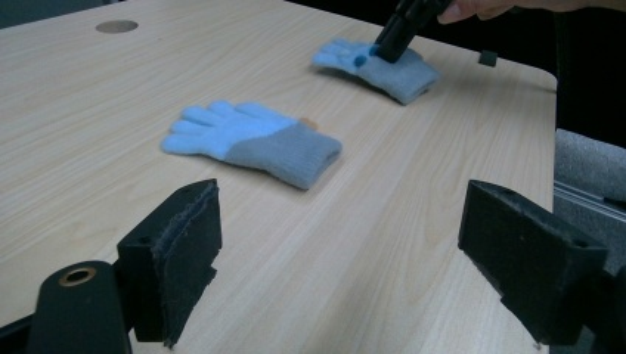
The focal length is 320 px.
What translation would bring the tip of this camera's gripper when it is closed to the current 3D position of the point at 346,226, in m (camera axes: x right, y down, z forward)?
(0.012, 0.024, 0.092)

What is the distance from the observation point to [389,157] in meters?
0.258

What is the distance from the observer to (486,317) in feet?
0.550

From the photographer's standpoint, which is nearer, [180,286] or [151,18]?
[180,286]

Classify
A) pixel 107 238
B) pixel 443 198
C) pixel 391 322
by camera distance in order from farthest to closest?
pixel 443 198 > pixel 107 238 > pixel 391 322

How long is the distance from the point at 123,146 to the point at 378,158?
19.9 cm

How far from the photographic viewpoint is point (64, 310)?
0.174 ft

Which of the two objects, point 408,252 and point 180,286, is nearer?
point 180,286

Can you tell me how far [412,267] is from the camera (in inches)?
7.36

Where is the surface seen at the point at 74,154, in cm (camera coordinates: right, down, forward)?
(-17.6, -1.7, 23.5)

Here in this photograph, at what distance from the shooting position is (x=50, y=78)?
30.7 centimetres

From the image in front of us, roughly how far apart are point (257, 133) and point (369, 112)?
0.116 metres

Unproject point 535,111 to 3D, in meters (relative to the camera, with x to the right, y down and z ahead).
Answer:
(0.230, -0.068, 0.329)

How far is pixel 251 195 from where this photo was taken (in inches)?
8.60

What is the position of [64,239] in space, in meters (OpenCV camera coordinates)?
(-0.144, 0.036, 0.183)

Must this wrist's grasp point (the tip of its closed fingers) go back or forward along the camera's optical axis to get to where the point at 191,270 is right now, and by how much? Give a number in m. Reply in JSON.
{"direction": "back", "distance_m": 0.036}

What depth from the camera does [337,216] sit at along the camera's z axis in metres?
0.211

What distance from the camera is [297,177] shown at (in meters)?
0.216

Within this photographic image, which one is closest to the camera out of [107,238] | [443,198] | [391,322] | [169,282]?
[169,282]

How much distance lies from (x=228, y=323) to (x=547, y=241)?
0.140m

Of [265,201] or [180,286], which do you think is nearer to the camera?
[180,286]

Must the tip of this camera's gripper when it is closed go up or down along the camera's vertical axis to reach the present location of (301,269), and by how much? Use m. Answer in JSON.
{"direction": "down", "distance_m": 0.045}

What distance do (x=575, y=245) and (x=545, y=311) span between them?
17mm

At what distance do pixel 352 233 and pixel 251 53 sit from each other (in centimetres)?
27.2

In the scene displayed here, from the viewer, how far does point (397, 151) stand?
0.265m

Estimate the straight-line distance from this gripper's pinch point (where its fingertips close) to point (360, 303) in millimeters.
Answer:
83

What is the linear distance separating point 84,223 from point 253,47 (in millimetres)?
279
